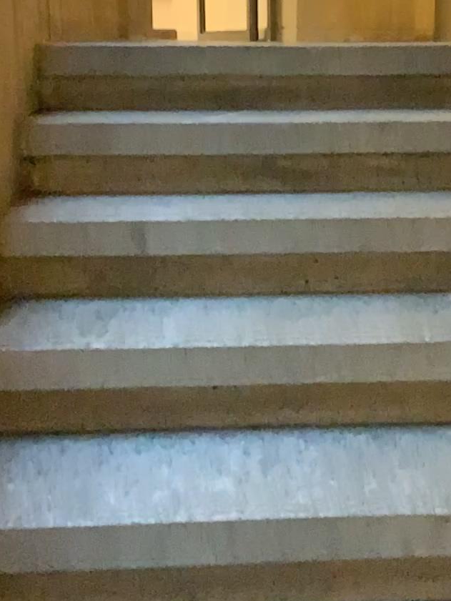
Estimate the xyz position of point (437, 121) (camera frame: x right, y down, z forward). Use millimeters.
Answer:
(489, -416, 2608)

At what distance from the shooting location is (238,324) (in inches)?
77.7

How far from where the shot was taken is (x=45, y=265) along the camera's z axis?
6.93 ft

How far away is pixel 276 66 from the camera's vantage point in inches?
105

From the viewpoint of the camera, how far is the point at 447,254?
216 cm

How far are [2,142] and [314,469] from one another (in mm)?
919

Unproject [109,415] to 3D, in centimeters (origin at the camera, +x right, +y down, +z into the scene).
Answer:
(-18, 18, 184)

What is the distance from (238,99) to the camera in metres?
2.66

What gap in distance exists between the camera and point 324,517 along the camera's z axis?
5.12ft

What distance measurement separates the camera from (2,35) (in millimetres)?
2273

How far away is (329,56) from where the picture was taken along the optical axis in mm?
2697

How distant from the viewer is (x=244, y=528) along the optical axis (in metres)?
1.54

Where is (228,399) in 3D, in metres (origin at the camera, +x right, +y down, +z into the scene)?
(0.00, 0.16, 1.84)
